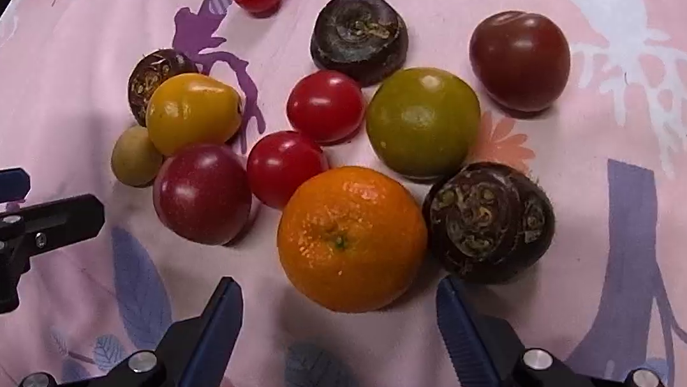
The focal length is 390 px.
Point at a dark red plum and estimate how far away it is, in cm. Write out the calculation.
Location: (201, 193)
Opposite edges: (202, 145), (202, 244)
Apparent size = 244 - 145 = 99 px
Real size ≈ 3.6 cm
Depth = focal length · real size / apparent size = 390 · 3.6 / 99 = 14.2 cm
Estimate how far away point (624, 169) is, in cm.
12.6
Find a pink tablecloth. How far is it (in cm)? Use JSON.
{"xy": [634, 176], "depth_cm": 12.4}
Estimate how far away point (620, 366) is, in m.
0.103
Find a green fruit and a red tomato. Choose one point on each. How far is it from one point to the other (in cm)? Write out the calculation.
Green fruit: at (423, 123), depth ≈ 12.2 cm
Red tomato: at (284, 168), depth ≈ 13.4 cm
Offset in the image plane ≈ 4.8 cm
Depth offset = 13.4 - 12.2 = 1.2 cm
Distance = √(offset in the image plane² + depth offset²) = √(4.8² + 1.2²) = 4.9 cm
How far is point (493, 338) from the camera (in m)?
0.084
